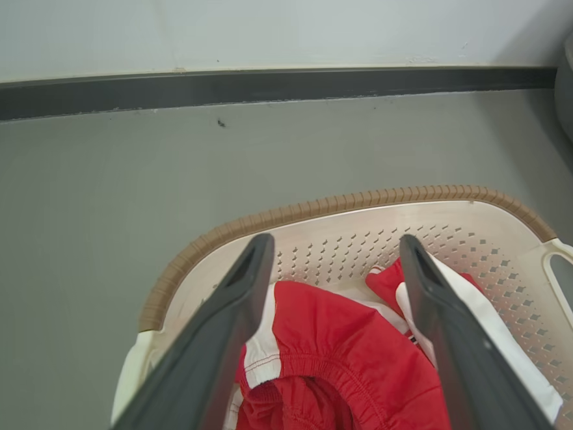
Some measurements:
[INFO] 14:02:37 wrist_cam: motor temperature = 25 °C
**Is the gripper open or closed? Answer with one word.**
Open

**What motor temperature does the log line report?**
25 °C

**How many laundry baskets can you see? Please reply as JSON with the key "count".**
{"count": 1}

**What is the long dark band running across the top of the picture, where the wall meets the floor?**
It is a dark skirting strip along the bottom of the wall.

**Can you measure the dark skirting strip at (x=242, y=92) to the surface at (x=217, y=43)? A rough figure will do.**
~7 centimetres.

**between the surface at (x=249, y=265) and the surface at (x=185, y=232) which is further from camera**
The surface at (x=185, y=232).

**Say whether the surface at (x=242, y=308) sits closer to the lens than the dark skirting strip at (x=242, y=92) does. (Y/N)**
Y.

